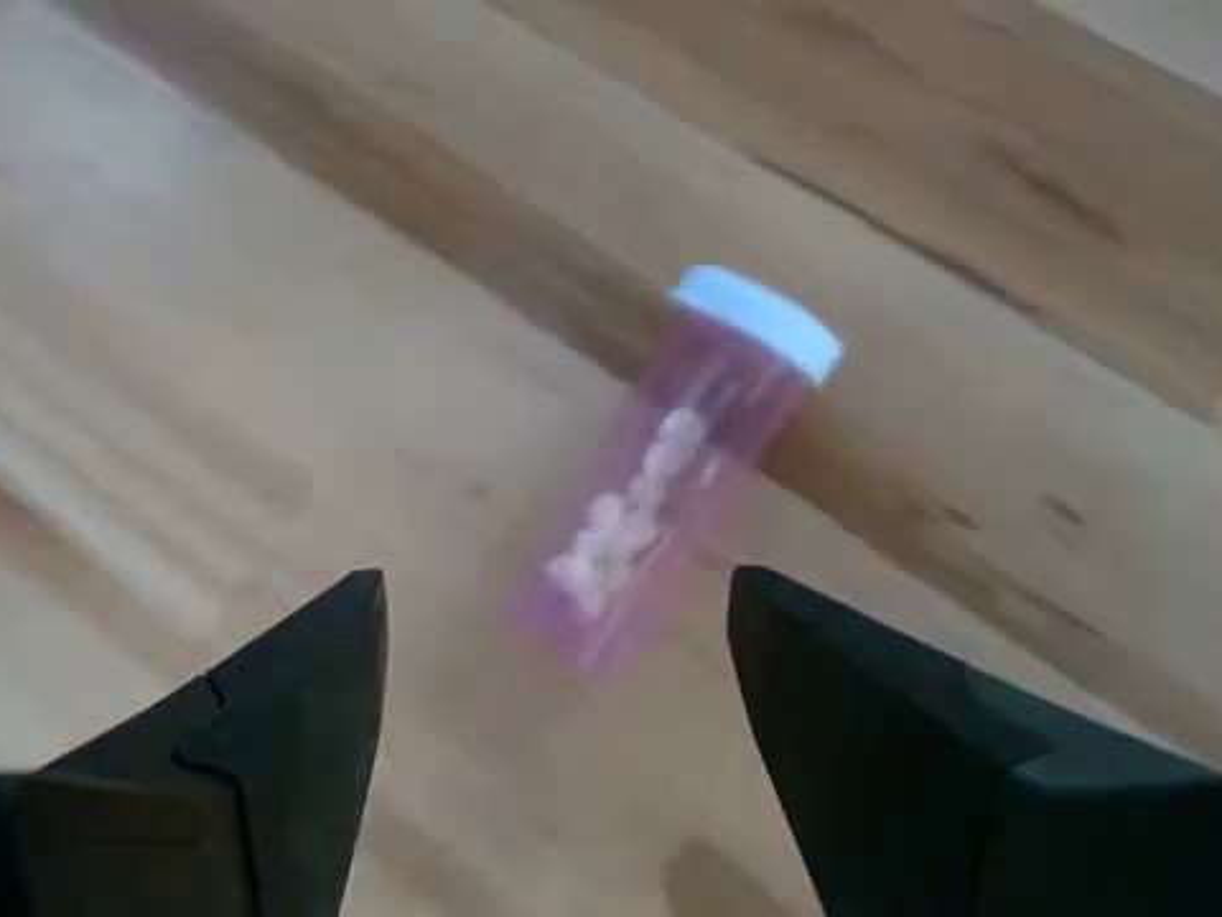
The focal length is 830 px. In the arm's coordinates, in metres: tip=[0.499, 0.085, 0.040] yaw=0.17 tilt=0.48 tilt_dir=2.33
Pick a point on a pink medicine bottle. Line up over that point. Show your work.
Pink medicine bottle: pixel (660, 477)
Going straight down, the gripper lands at: (611, 572)
Gap right in the picture ≈ 0.009 m
Gap up in the picture ≈ 0.017 m
Picture right, in the arm's axes = (cos(yaw), sin(yaw)) = (cos(0.17), sin(0.17)) = (0.986, 0.169)
Picture up, in the arm's axes = (-sin(yaw), cos(yaw)) = (-0.169, 0.986)
Move = gap right × picture right + gap up × picture up = 0.009 × (0.986, 0.169) + 0.017 × (-0.169, 0.986) = (0.006, 0.018) m
Goal = tip + move = (0.499, 0.085) + (0.006, 0.018) = (0.505, 0.103) m
Length of the move = √(0.006² + 0.018²) = 0.019 m
Already lined up (within 0.02 m)? 0.019 < 0.02, so yes
